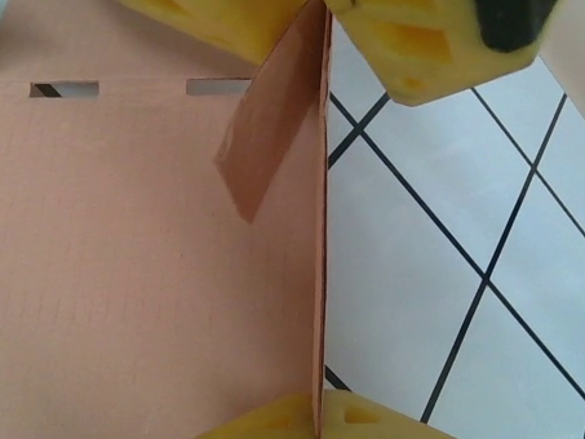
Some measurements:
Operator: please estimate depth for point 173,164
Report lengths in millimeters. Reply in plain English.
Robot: From where the picture was taken, point 173,164 is about 152 millimeters away.
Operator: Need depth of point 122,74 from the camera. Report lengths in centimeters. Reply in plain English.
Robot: Measured from the camera, point 122,74 is 15.8 centimeters away.
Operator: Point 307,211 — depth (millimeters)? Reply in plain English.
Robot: The distance from the camera to point 307,211 is 142 millimeters.
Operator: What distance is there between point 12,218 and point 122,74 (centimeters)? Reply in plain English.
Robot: Point 12,218 and point 122,74 are 5.3 centimeters apart.
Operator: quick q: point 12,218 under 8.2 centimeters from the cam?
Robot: no
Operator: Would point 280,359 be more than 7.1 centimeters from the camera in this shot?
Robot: yes
